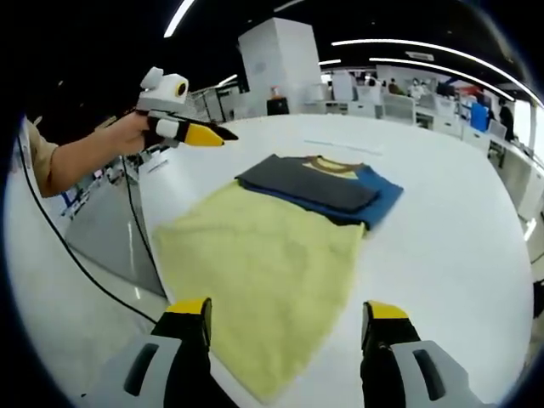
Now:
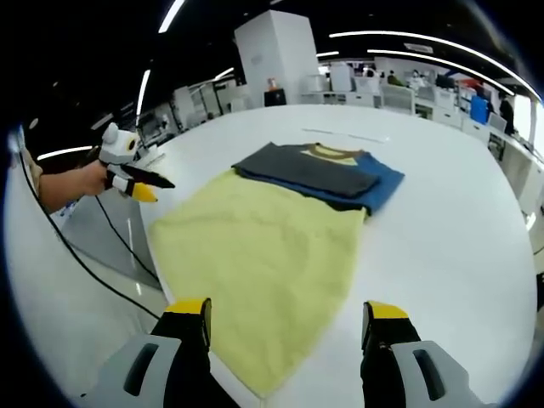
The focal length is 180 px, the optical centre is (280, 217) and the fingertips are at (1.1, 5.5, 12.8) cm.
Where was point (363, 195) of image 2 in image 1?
[362, 209]
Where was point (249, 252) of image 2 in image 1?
[251, 263]
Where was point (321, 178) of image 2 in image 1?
[322, 192]
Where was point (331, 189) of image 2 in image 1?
[332, 204]
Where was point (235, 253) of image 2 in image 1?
[237, 263]
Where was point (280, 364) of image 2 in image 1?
[280, 369]
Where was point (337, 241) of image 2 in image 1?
[336, 255]
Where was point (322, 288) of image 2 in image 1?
[322, 299]
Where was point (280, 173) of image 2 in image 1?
[283, 186]
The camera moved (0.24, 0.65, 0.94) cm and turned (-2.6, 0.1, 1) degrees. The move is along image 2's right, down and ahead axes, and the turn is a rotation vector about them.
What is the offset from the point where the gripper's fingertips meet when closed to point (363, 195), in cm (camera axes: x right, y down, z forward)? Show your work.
Same point in image 1: (362, 209)
Lens distortion: small
Without the rotation = (362, 209) rotated by (2.6, -0.1, -1) degrees = (362, 199)
Parallax in y = 199 - 195 = 4 px, too small to triangulate
Depth by eye ≈ 24.1 cm
Right of the camera ≈ 12.0 cm
Down from the camera ≈ -3.3 cm
From the fingertips = (right, down, depth) - fingertips = (12.0, -3.3, 24.1) - (1.1, 5.5, 12.8) = (10.9, -8.8, 11.3) cm
Would closing now pinch that exact spot? no
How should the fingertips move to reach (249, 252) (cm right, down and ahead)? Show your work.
Same point in image 1: (251, 263)
Lens distortion: small
Without the rotation = (251, 263) rotated by (2.6, -0.1, -1) degrees = (252, 255)
Parallax in x = 252 - 249 = 3 px, too small to triangulate
Depth by eye ≈ 21.3 cm
Right of the camera ≈ -3.8 cm
Down from the camera ≈ 4.3 cm
From the fingertips = (right, down, depth) - fingertips = (-3.8, 4.3, 21.3) - (1.1, 5.5, 12.8) = (-4.9, -1.2, 8.5) cm
Would closing now pinch that exact spot? no
